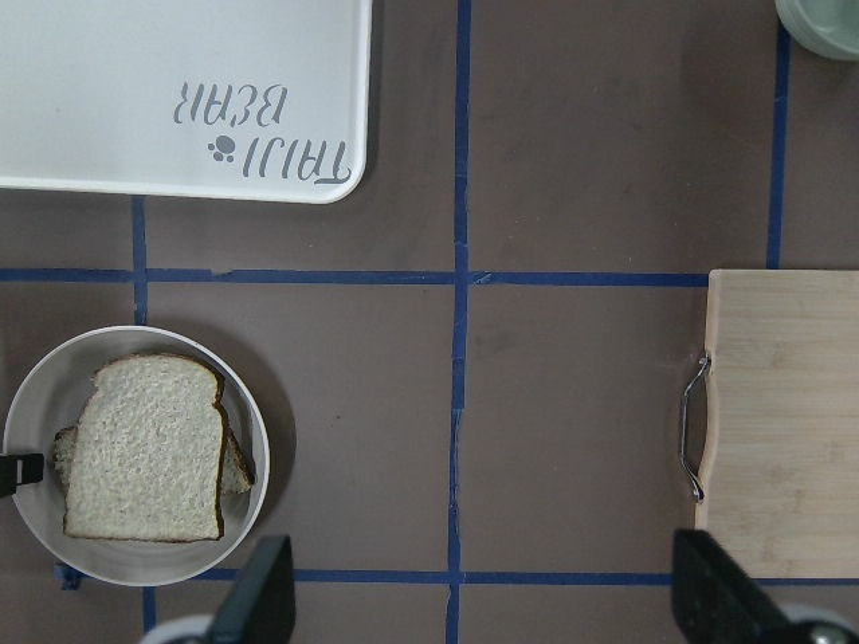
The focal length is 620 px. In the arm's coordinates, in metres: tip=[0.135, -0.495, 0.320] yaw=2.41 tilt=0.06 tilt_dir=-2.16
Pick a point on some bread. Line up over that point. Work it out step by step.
Bread: pixel (150, 435)
Going straight down, the gripper lands at: (453, 383)
Error right in the image ≈ -0.218 m
Error up in the image ≈ -0.029 m
Image right, in the arm's axes = (cos(yaw), sin(yaw)) = (cos(2.41), sin(2.41)) = (-0.744, 0.668)
Image up, in the arm's axes = (-sin(yaw), cos(yaw)) = (-0.668, -0.744)
Move = error right × image right + error up × image up = -0.218 × (-0.744, 0.668) + (-0.029) × (-0.668, -0.744) = (0.182, -0.124) m
Target = tip + move = (0.135, -0.495) + (0.182, -0.124) = (0.317, -0.619) m
Length of the move = √(0.182² + (-0.124)²) = 0.220 m
Lined up before the move (within 0.02 m)? 0.220 ≥ 0.02, so no
